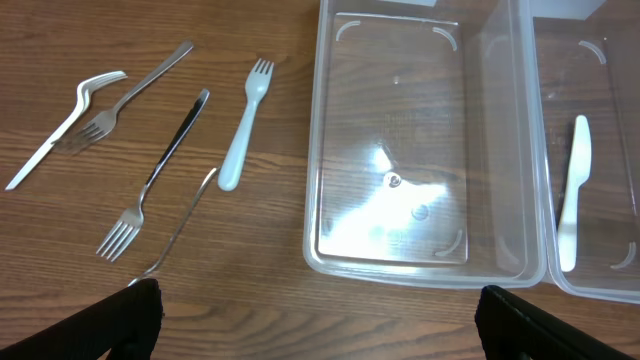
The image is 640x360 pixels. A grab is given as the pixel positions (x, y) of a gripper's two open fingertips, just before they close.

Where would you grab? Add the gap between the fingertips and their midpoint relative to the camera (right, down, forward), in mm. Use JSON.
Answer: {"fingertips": [[375, 293], [384, 251]], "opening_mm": 35, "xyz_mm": [48, 76, 269]}

